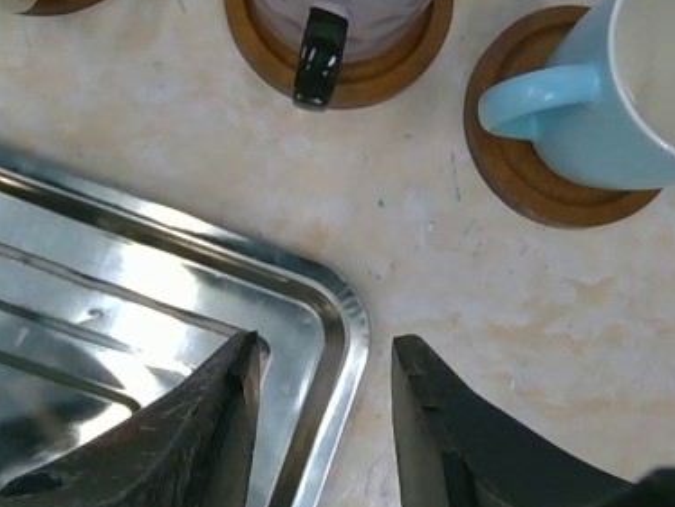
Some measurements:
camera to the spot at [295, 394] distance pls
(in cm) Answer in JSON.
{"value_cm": 32.3}
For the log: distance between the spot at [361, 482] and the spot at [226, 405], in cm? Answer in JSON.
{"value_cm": 23.7}
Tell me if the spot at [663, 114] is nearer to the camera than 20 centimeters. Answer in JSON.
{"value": false}
